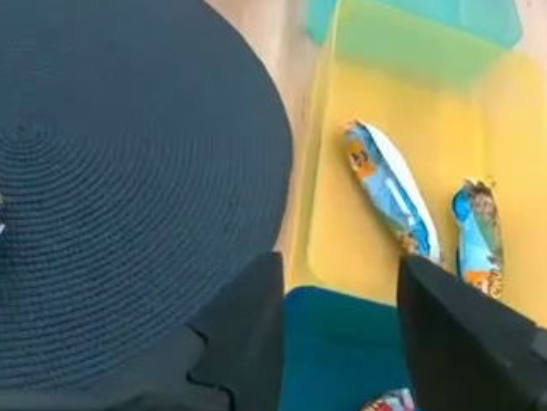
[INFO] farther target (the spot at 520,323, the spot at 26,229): The spot at 26,229
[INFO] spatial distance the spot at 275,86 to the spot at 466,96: 18.4 centimeters
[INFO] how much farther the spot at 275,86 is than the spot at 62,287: 12.7 centimeters
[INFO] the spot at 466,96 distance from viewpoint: 50.8 centimeters
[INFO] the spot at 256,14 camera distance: 49.8 centimeters
